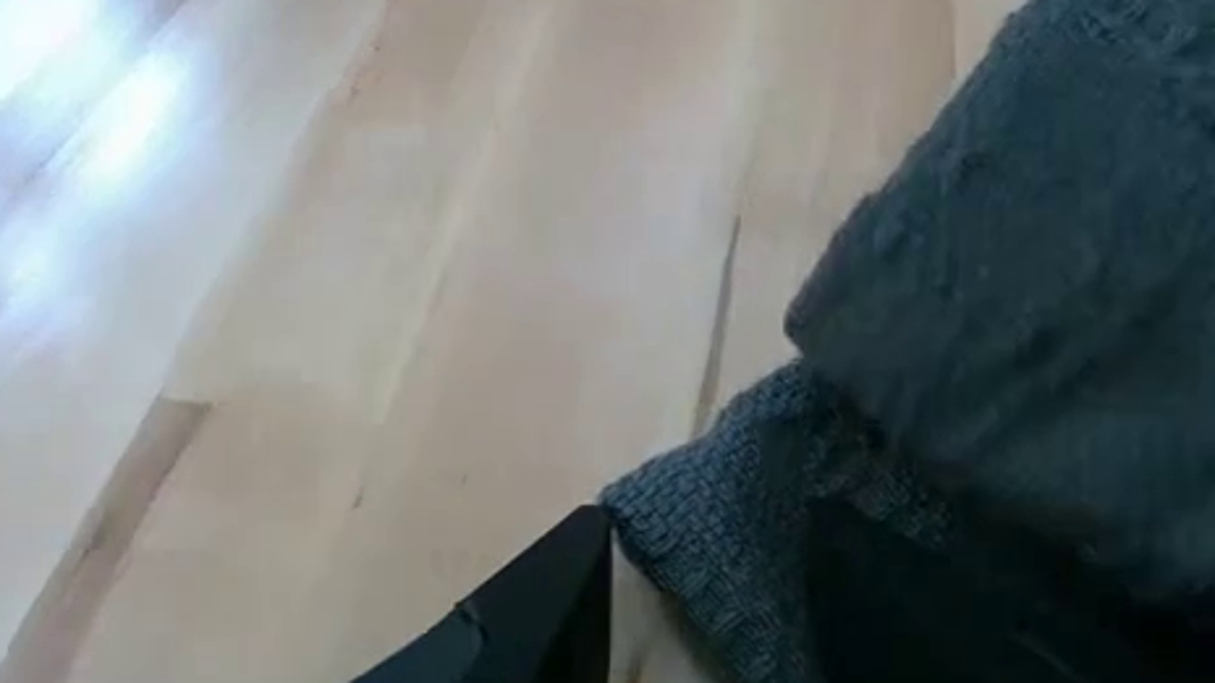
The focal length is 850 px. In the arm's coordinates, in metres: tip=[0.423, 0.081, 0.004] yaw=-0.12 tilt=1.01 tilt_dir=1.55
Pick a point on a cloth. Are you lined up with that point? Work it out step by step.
Cloth: at (1135, 325)
Where the gripper would land if lowered vertically: (722, 548)
Gap right in the image ≈ 0.049 m
Gap up in the image ≈ 0.013 m
Image right, in the arm's axes = (cos(yaw), sin(yaw)) = (cos(-0.12), sin(-0.12)) = (0.993, -0.120)
Image up, in the arm's axes = (-sin(yaw), cos(yaw)) = (0.120, 0.993)
Move = gap right × image right + gap up × image up = 0.049 × (0.993, -0.120) + 0.013 × (0.120, 0.993) = (0.050, 0.007) m
Target = tip + move = (0.423, 0.081) + (0.050, 0.007) = (0.473, 0.088) m
Length of the move = √(0.050² + 0.007²) = 0.050 m
Lined up (within 0.02 m)? 0.050 ≥ 0.02, so no
